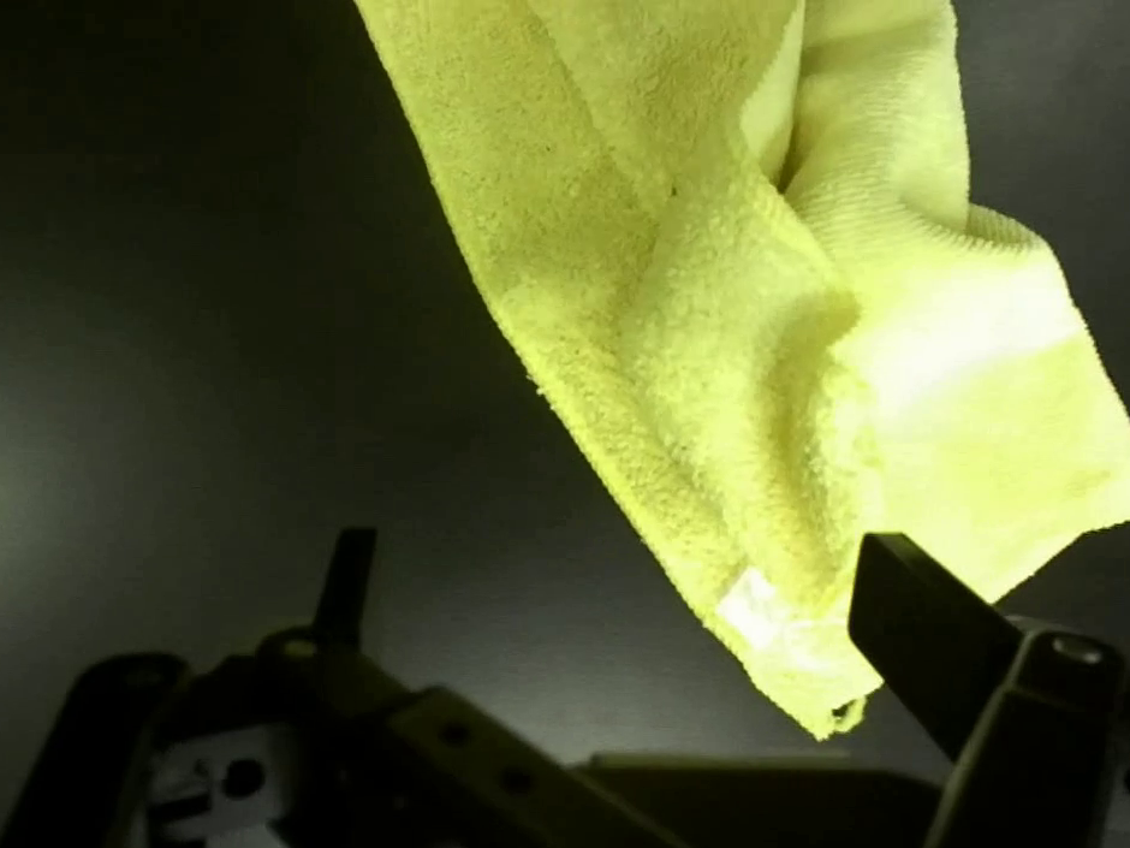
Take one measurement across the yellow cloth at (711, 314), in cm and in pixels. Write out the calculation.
Real size ≈ 12.3 cm
Edge pixels: (541, 390), (968, 202)
Size in the image = √((968 − 541)² + (390 − 202)²) = 467 px
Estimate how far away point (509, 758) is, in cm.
8.8
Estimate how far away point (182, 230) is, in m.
0.25
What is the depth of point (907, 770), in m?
0.27
